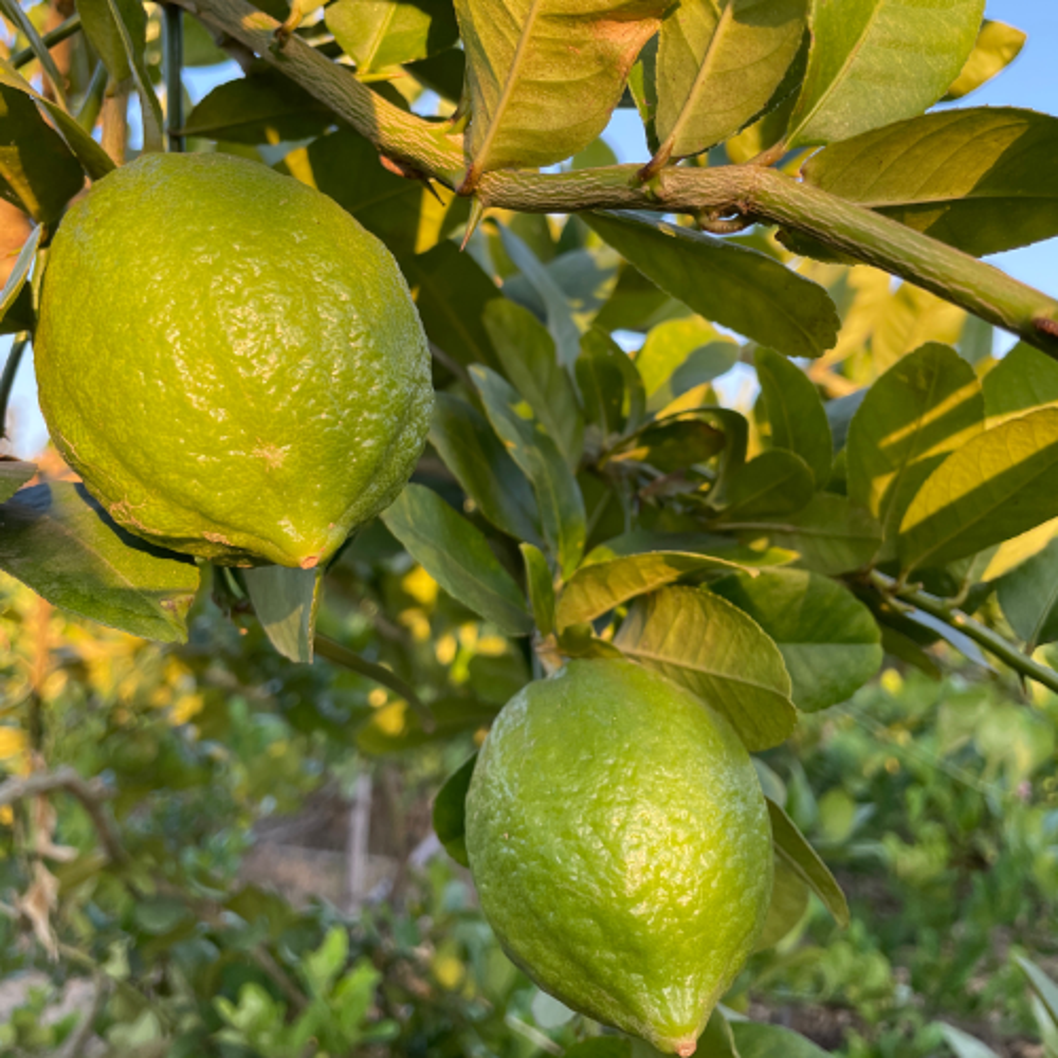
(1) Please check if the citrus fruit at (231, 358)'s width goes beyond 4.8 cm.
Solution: Yes
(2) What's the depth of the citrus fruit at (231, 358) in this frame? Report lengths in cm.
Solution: Around 27 cm
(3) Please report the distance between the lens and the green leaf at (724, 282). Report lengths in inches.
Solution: Around 13 in
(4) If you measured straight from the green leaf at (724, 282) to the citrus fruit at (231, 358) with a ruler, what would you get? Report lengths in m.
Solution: Around 0.12 m
